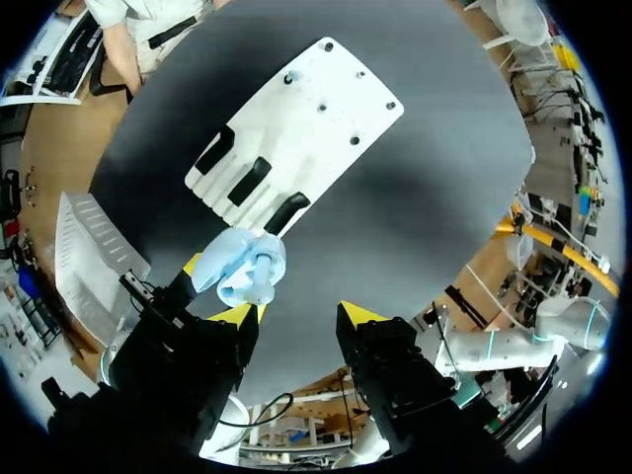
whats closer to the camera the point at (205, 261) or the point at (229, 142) The point at (205, 261), it seems.
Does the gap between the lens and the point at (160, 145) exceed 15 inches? no
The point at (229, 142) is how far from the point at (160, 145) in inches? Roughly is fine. Somewhere around 5 inches.
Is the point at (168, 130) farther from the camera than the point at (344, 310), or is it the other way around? Looks like the point at (168, 130).
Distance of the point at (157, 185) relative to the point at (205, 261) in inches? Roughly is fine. About 10 inches, straight-line.
